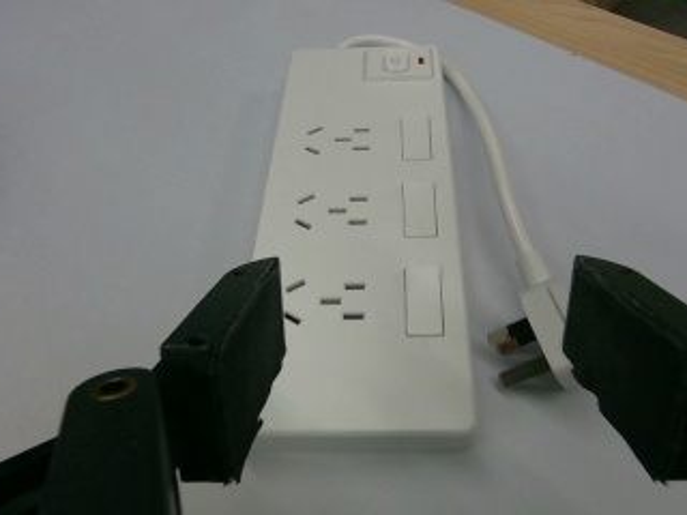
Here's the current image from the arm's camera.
How far off is the power strip located at 359,230 from whoever took this picture? In inches, please. 7.7 inches
how wide would u say the power strip located at 359,230 is
In inches, please. 3.3 inches
